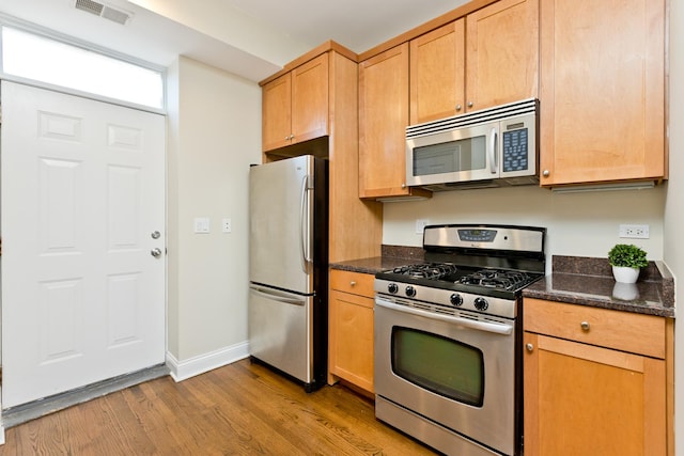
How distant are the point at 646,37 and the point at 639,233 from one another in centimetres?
92

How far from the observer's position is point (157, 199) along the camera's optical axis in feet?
8.58

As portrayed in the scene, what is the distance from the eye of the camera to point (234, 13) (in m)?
2.37

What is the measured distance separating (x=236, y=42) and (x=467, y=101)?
1.69 meters

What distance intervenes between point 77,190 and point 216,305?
4.18 feet

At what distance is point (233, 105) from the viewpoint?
2.78 m

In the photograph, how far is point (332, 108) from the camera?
93.3 inches

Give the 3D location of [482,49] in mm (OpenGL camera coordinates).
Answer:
(819, 1040, -1893)

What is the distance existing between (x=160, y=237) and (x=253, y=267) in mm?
778

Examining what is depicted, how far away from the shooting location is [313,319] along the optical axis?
7.59 ft

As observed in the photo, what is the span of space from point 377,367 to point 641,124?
5.89 ft

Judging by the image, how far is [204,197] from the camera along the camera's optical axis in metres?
2.62

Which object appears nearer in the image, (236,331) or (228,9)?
(228,9)

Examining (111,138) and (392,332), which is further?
(111,138)

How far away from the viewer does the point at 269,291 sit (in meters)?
2.58

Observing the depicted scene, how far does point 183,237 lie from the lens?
2.49 metres

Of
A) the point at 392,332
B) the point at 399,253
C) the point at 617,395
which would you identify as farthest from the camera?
the point at 399,253

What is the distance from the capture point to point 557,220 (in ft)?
6.31

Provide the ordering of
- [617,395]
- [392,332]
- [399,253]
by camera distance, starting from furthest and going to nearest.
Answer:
[399,253] > [392,332] > [617,395]

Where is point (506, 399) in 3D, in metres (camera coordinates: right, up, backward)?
(0.73, -0.77, -1.45)

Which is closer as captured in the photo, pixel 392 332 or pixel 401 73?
pixel 392 332

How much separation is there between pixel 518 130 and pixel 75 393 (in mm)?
3261

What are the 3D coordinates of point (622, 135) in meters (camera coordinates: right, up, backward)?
(1.29, 0.43, -1.49)
